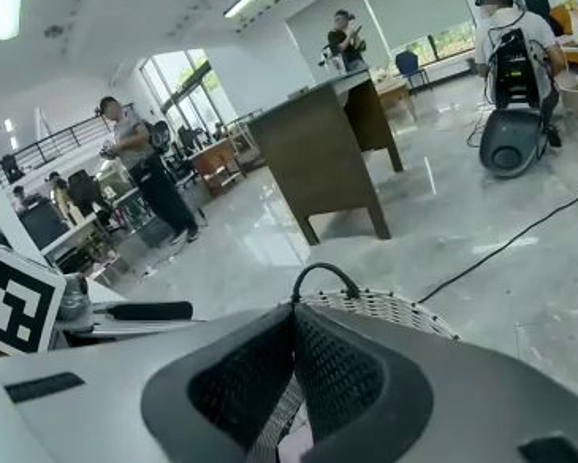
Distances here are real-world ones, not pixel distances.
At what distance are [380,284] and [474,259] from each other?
36.9 cm

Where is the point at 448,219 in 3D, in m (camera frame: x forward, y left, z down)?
(0.977, -0.735, -0.035)

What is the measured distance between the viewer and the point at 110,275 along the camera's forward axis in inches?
99.16

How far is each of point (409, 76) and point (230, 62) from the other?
13.027 ft

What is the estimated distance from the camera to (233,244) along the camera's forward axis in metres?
1.914

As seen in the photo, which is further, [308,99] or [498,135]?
[498,135]

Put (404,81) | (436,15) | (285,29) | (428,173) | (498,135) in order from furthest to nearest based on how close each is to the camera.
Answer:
(285,29) → (436,15) → (404,81) → (428,173) → (498,135)

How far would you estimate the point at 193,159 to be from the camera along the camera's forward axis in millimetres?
3592

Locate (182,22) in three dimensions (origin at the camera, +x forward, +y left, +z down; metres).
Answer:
(2.901, 1.843, -3.380)

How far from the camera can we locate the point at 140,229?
9.287 ft

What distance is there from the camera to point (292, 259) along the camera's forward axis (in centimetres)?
137.7

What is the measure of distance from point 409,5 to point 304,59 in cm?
232.9

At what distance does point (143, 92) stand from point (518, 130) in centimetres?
714.0

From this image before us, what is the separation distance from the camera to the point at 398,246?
1.026 m

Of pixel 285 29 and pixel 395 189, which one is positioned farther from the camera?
pixel 285 29

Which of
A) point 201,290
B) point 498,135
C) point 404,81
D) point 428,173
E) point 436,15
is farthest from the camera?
point 436,15

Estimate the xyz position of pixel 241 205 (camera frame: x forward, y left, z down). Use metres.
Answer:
(2.749, 0.554, -0.297)

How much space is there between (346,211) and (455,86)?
340.7cm

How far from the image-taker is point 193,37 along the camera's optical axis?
338.6cm

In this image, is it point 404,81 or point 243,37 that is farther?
point 243,37

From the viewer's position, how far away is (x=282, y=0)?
346.2cm

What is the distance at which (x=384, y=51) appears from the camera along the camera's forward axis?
350.8cm

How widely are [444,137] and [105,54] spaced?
4.350 m
